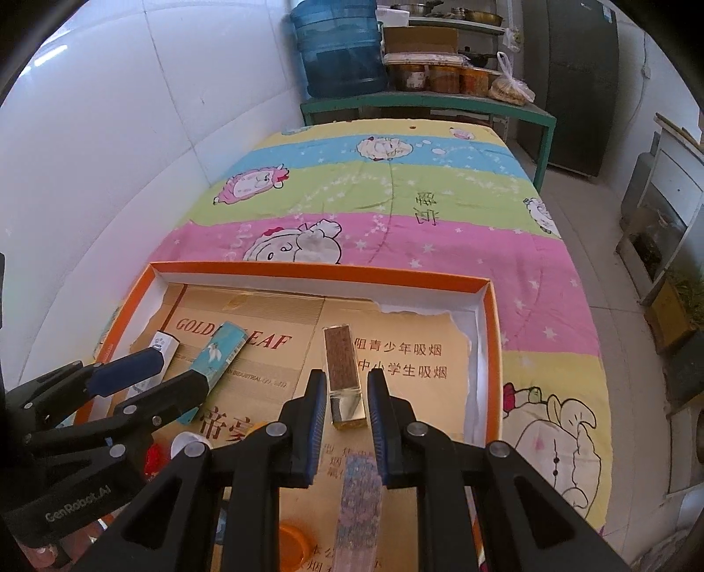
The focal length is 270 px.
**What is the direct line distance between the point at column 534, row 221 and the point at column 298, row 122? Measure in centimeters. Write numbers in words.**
seventy-five centimetres

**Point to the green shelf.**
column 422, row 100

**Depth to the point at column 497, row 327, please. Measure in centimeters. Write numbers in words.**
thirteen centimetres

